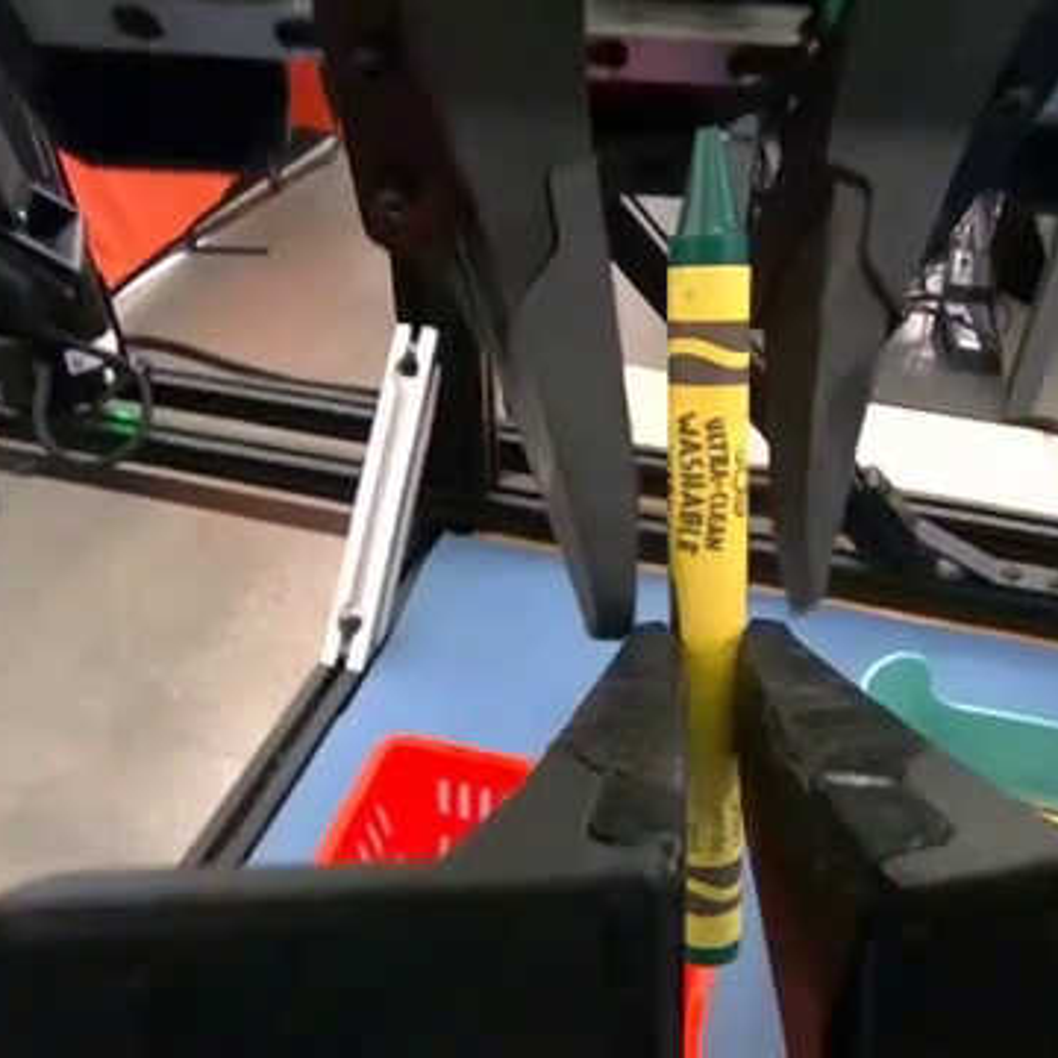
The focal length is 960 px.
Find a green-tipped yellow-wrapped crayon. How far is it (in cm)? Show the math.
Location: (709, 254)
Edge pixels: (708, 130), (708, 962)
Apparent size = 962 - 130 = 832 px
Real size ≈ 8.7 cm
Distance = focal length · real size / apparent size = 960 · 8.7 / 832 = 10.0 cm
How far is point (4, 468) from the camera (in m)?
1.828
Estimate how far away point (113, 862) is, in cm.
119.9
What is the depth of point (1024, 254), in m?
2.238
